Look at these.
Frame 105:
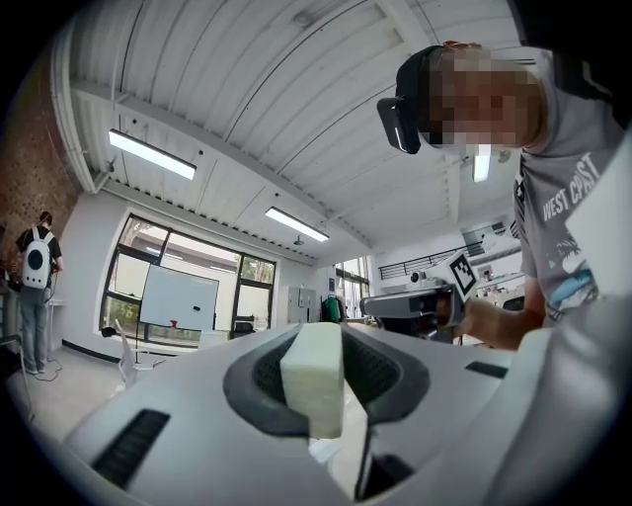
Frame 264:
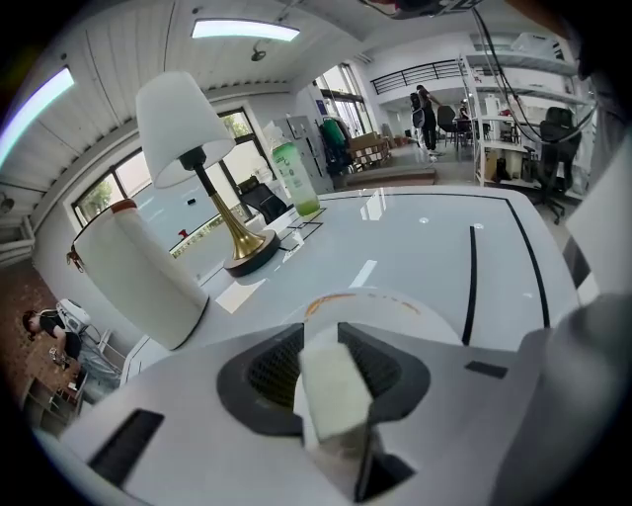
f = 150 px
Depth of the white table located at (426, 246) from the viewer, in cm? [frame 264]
approx. 15 centimeters
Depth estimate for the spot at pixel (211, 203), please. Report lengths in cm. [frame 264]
approx. 184 centimeters
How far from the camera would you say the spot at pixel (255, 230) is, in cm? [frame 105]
approx. 316 centimeters
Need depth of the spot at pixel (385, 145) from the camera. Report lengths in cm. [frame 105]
approx. 139 centimeters
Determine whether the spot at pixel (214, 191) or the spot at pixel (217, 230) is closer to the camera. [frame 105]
the spot at pixel (214, 191)
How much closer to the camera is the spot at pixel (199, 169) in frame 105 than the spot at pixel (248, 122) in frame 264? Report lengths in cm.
80 centimeters
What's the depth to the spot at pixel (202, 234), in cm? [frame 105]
approx. 263 centimeters
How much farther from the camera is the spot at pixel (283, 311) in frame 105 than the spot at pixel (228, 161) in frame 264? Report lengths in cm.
87 centimeters
